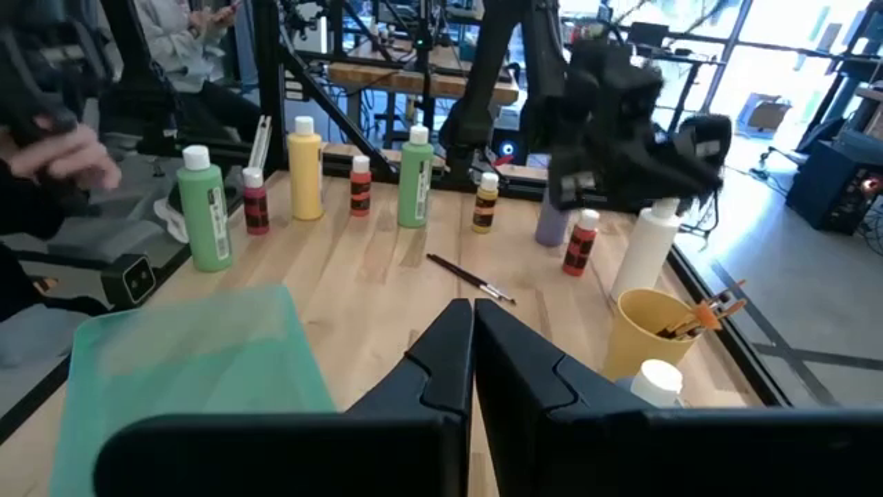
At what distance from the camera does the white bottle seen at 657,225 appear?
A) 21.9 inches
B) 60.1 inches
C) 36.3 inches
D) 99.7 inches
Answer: A
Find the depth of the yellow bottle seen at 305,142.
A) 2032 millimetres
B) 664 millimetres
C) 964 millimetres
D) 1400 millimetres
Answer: B
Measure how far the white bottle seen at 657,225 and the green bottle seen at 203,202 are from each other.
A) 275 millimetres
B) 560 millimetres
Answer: B
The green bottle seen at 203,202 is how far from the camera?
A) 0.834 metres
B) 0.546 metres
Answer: B
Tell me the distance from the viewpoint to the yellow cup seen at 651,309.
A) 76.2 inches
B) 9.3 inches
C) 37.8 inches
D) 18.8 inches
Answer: D
